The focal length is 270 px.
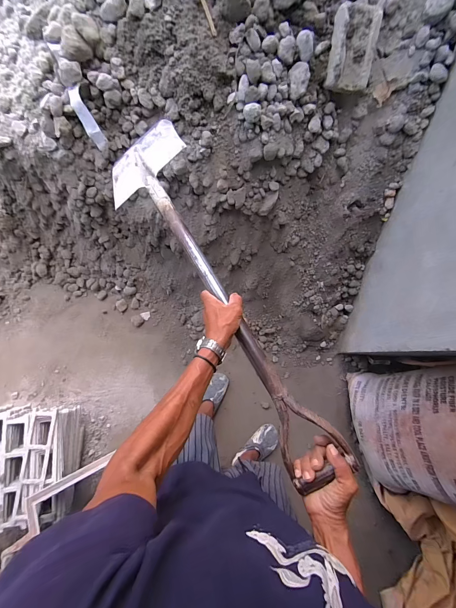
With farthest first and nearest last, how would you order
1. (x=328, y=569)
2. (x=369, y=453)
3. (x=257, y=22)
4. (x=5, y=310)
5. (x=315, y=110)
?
(x=5, y=310)
(x=369, y=453)
(x=315, y=110)
(x=257, y=22)
(x=328, y=569)

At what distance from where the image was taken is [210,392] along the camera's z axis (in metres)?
1.270

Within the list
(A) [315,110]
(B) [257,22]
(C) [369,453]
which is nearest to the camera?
(B) [257,22]

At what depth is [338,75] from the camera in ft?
2.590

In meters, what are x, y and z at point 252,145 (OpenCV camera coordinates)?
(0.079, -0.519, 0.872)

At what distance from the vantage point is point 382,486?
4.062ft

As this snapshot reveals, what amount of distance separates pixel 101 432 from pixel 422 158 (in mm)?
1693

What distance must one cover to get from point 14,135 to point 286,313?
1.254 meters

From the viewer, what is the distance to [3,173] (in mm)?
1026

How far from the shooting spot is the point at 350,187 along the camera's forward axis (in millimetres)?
1026

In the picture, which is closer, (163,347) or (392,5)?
(392,5)

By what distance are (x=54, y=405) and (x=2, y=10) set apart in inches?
84.35

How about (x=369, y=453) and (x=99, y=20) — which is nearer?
(x=99, y=20)

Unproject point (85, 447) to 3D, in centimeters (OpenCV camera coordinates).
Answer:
(-64.3, 64.7, 120.5)

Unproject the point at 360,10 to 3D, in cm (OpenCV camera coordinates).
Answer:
(37.5, -83.1, 75.5)

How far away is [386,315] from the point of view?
103.1 centimetres

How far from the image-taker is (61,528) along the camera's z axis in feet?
0.762

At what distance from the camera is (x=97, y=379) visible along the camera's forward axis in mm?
1302

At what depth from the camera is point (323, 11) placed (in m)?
0.760

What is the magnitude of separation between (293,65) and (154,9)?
0.416 metres

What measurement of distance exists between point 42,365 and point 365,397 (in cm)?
154.2

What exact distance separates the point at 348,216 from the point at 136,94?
867 mm
